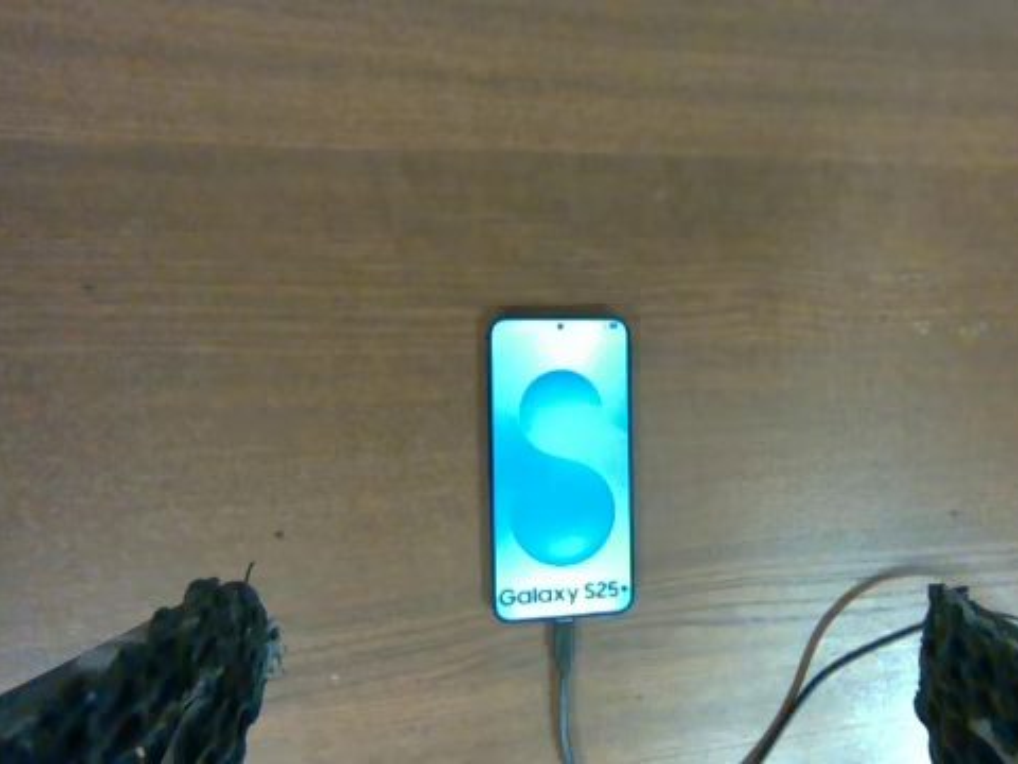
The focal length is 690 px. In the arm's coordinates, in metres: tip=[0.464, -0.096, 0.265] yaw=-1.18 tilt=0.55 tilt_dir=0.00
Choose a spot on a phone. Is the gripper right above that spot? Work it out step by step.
Phone: pixel (560, 491)
Spot straight below the gripper: (484, 471)
Error right in the image ≈ 0.039 m
Error up in the image ≈ -0.010 m
Image right, in the arm's axes = (cos(yaw), sin(yaw)) = (cos(-1.18), sin(-1.18)) = (0.381, -0.925)
Image up, in the arm's axes = (-sin(yaw), cos(yaw)) = (0.925, 0.381)
Move = error right * image right + error up * image up = 0.039 * (0.381, -0.925) + (-0.010) * (0.925, 0.381) = (0.006, -0.040) m
New position = tip + move = (0.464, -0.096) + (0.006, -0.040) = (0.470, -0.136) m
Length of the move = sqrt(0.006^2 + (-0.040)^2) = 0.040 m
Lined up (within 0.02 m)? 0.040 >= 0.02, so no
